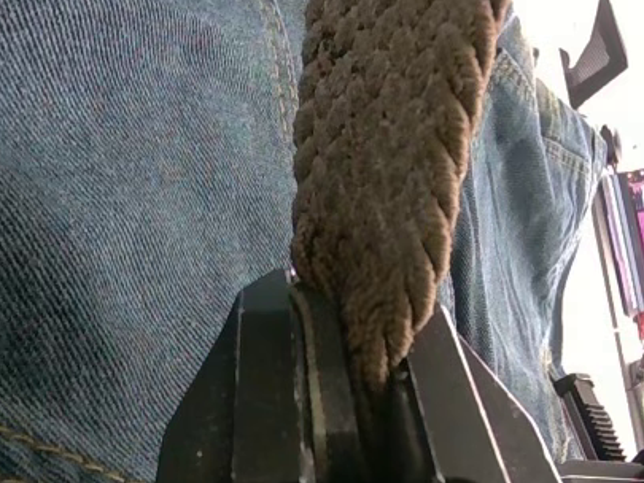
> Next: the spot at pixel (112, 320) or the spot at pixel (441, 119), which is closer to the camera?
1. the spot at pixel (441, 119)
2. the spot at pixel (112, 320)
1.
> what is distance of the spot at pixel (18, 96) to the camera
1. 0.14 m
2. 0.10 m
2.
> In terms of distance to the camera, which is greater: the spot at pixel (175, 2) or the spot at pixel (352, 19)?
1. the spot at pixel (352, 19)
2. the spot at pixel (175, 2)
2.
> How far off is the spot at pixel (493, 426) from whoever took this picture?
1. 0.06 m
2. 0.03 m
1.
